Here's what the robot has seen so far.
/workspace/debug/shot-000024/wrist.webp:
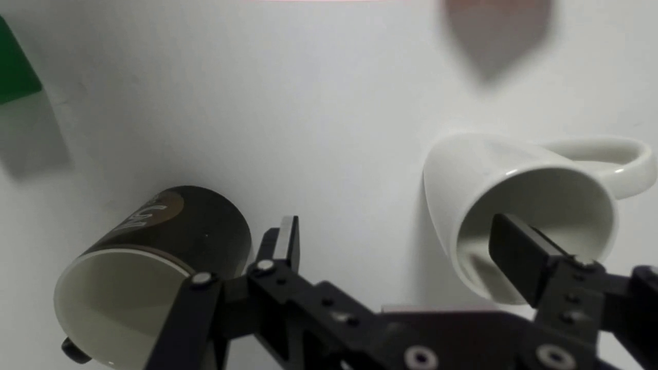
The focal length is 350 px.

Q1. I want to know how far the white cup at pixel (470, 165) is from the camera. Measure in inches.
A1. 6.9 inches

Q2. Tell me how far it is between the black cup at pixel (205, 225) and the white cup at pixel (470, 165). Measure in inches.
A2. 6.3 inches

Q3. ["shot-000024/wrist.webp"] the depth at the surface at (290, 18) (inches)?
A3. 8.6 inches

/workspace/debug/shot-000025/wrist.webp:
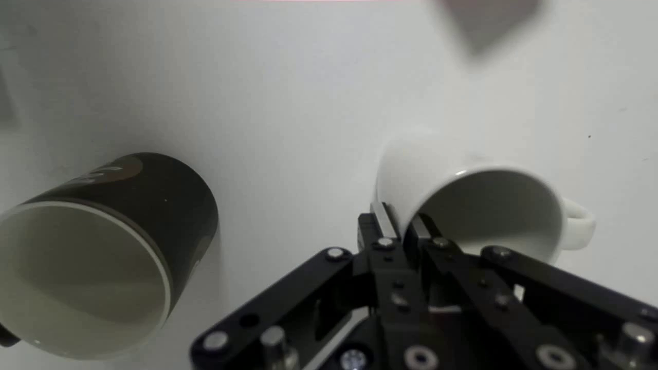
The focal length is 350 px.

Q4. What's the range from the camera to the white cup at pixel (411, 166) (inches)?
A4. 6.9 inches

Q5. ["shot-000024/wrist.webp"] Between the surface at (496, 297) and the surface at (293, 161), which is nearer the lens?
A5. the surface at (496, 297)

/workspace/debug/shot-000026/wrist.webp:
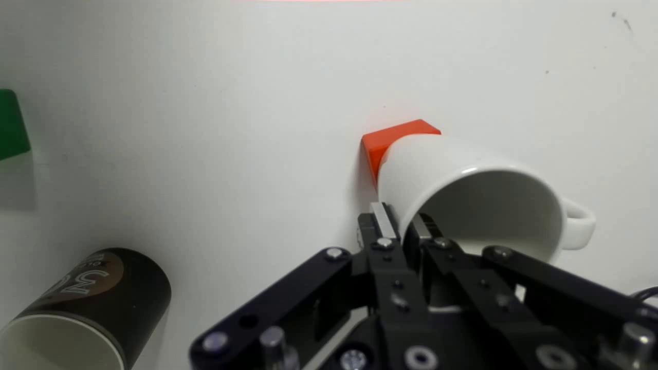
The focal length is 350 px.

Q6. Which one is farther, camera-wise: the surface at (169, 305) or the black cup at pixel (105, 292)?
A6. the surface at (169, 305)

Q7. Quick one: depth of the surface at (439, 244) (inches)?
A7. 4.9 inches

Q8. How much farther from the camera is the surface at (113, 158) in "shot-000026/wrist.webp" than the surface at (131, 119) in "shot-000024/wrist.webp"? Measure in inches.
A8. 1.8 inches

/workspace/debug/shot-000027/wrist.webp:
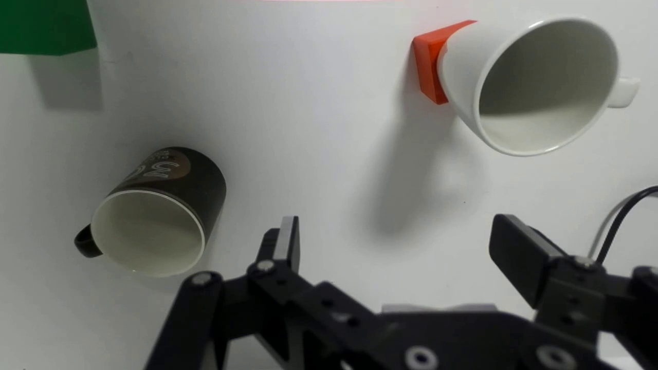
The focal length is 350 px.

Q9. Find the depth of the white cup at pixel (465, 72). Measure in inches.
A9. 7.6 inches

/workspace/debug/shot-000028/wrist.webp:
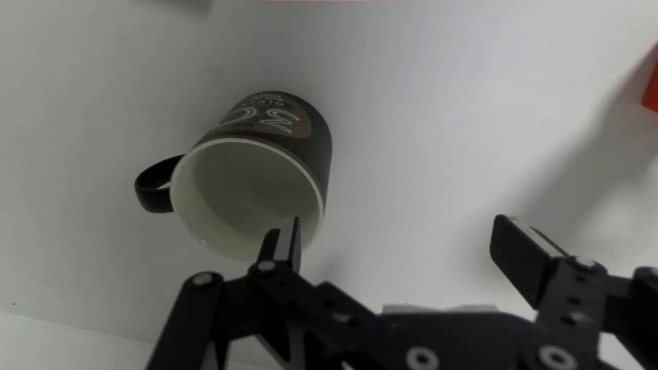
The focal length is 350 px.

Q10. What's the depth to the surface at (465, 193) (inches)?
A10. 11.3 inches

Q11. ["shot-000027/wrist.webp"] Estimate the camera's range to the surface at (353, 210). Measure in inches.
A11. 15.3 inches

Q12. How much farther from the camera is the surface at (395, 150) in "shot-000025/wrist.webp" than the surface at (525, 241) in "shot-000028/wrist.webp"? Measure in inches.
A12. 3.6 inches

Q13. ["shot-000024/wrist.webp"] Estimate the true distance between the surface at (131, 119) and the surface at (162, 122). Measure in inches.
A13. 0.9 inches

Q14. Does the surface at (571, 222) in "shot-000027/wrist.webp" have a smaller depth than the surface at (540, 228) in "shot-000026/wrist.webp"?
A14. no

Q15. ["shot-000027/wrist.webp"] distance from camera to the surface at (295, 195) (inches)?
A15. 14.8 inches

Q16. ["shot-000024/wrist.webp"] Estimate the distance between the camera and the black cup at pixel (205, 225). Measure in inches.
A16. 8.8 inches

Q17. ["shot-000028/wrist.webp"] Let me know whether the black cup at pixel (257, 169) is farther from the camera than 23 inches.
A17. no

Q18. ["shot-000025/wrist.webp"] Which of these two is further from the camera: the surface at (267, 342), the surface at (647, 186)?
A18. the surface at (647, 186)

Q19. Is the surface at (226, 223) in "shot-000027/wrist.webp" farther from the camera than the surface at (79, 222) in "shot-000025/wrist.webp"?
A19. yes

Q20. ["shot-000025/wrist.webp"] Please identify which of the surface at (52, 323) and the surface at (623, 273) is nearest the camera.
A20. the surface at (52, 323)

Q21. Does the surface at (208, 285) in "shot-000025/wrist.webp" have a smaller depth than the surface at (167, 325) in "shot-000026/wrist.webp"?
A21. yes

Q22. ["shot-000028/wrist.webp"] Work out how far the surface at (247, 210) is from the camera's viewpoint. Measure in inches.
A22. 10.4 inches

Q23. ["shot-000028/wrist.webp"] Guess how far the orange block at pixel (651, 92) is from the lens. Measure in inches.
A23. 9.0 inches

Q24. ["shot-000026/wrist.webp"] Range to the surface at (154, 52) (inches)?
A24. 10.4 inches

